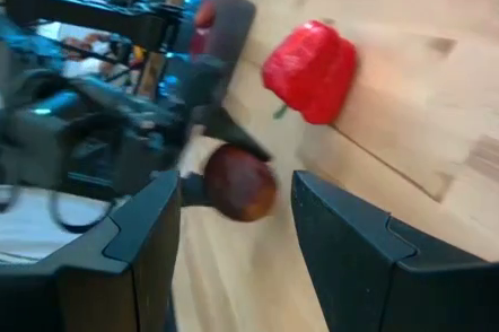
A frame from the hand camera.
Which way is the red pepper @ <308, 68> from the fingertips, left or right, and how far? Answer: right: 6.5 cm
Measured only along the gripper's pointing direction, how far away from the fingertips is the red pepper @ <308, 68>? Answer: 19.0 cm
